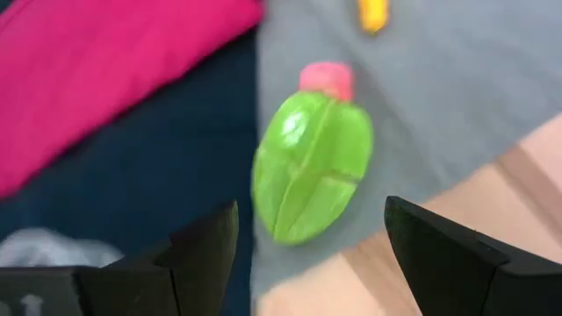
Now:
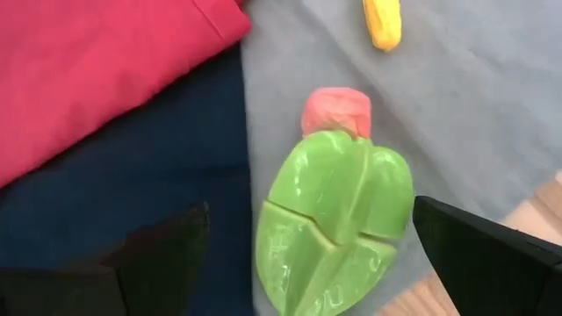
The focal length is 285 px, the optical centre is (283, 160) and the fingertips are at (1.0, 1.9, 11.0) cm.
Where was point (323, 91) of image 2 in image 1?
[312, 65]
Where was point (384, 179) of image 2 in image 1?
[348, 131]
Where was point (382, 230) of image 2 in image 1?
[344, 169]
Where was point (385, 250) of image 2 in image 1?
[346, 186]
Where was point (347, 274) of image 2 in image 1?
[316, 204]
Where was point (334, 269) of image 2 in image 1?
[306, 197]
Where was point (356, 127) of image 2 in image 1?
[334, 92]
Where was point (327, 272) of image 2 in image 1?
[300, 198]
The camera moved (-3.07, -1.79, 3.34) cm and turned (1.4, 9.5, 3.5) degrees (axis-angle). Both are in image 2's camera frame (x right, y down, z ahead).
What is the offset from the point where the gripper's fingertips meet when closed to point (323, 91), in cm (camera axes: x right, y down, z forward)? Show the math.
In image 1: (312, 65)
Lens distortion: small
With the camera's turn undone = (312, 65) rotated by (-1.4, -9.5, -3.5) degrees = (259, 73)
Disparity in x = 259 - 323 = -64 px
Pixels from centre = 259 - 283 = -24 px
Depth = (focal length * move right - pixels from centre * move ahead) / disparity = (285 * (-3.07) - (-24) * 3.34) / (-64) = (-874.95 - (-80.16)) / (-64) = -794.79 / (-64) = 12.4 cm
Right of the camera = (x - centre x) * depth / focal length = (323 - 283) * 12.4 / 285 = 1.7 cm
Down from the camera = (y - centre y) * depth / focal length = (91 - 160) * 12.4 / 285 = -3.0 cm
From the fingertips = (right, down, depth) - fingertips = (1.7, -3.0, 12.4) - (1.0, 1.9, 11.0) = (0.7, -4.9, 1.4) cm
Between the fingers? no
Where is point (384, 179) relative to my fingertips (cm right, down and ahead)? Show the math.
In image 1: (348, 131)
Lens distortion: small
With the camera's turn undone = (348, 131) rotated by (-1.4, -9.5, -3.5) degrees = (298, 136)
Disparity in x = 298 - 384 = -86 px
Pixels from centre = 298 - 283 = 15 px
Depth = (focal length * move right - pixels from centre * move ahead) / disparity = (285 * (-3.07) - 15 * 3.34) / (-86) = (-874.95 - 50.1) / (-86) = -925.05 / (-86) = 10.8 cm
Right of the camera = (x - centre x) * depth / focal length = (384 - 283) * 10.8 / 285 = 3.8 cm
Down from the camera = (y - centre y) * depth / focal length = (179 - 160) * 10.8 / 285 = 0.7 cm
From the fingertips = (right, down, depth) - fingertips = (3.8, 0.7, 10.8) - (1.0, 1.9, 11.0) = (2.8, -1.2, -0.2) cm
Between the fingers? maybe
